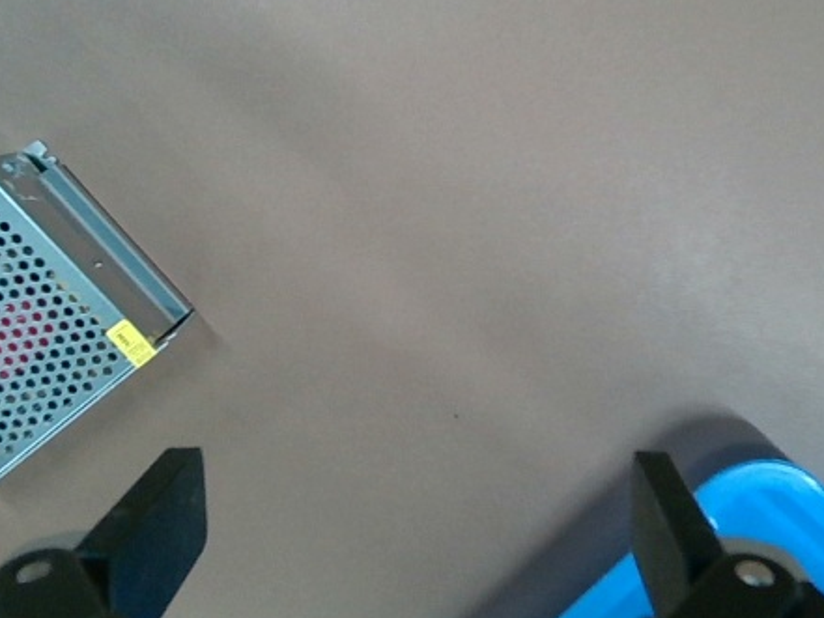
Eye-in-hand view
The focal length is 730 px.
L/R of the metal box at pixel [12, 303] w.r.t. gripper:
left
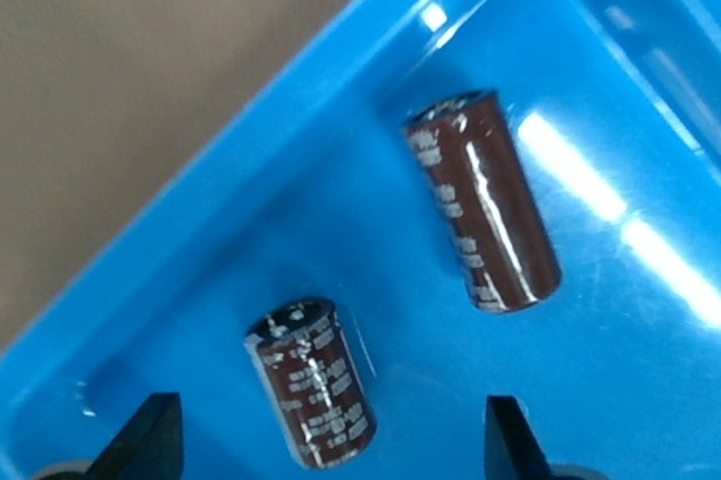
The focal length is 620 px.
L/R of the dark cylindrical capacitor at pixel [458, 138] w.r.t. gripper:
right
